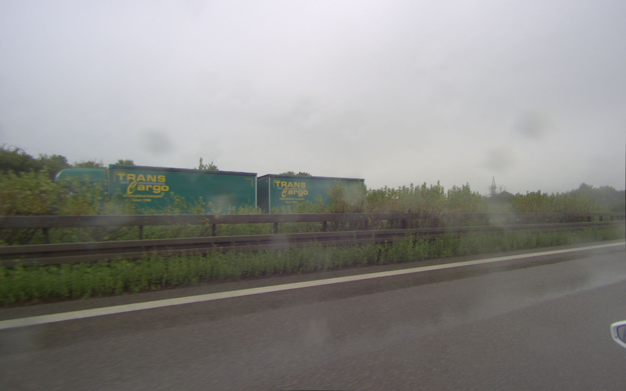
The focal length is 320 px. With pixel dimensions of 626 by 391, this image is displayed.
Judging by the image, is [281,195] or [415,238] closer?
[415,238]

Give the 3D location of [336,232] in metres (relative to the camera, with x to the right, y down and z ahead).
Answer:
(0.50, 0.80, 7.58)

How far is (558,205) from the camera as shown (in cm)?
1356

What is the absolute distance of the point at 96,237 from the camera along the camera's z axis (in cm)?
560

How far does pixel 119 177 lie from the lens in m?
16.4

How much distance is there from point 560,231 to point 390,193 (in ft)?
27.4

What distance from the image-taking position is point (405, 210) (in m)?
9.33

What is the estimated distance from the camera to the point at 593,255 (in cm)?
906

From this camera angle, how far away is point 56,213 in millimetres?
5148

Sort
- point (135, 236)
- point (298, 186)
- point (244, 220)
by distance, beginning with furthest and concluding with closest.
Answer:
point (298, 186) > point (244, 220) > point (135, 236)

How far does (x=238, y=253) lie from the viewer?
20.5 ft

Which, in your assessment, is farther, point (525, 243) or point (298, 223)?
point (525, 243)

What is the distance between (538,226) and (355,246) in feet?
28.5

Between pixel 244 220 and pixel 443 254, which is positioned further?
pixel 443 254

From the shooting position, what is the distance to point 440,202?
10489 millimetres

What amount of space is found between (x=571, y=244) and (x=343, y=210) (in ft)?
28.7

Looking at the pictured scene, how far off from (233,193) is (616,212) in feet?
70.3

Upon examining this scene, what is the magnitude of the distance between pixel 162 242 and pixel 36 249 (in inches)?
67.8

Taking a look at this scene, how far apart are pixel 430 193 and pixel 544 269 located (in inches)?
129

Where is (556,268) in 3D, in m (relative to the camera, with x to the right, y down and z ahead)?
(5.40, 1.52, 7.18)

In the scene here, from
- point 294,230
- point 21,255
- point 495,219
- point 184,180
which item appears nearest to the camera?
point 21,255

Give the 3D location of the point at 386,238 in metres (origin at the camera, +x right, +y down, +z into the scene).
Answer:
(1.87, 1.03, 8.40)

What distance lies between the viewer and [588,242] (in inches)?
459
